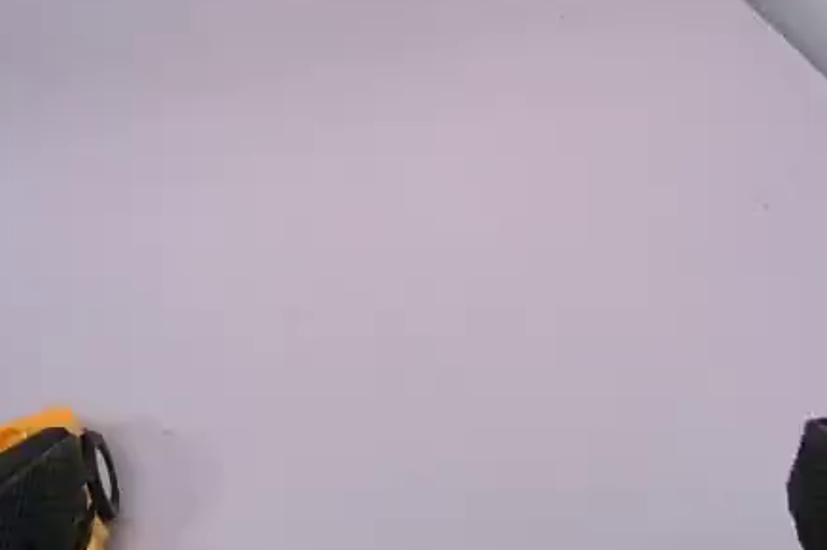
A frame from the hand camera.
**Question:** How much more must the gripper move forward for its fingers to be level with the dark-edged wheel at column 101, row 469?
A. 60mm
B. 90mm
**Answer:** B. 90mm

**Question:** In which direction and by how much should the end effector translate sideways to align with the dark-edged wheel at column 101, row 469?
A. left 101mm
B. right 101mm
**Answer:** A. left 101mm

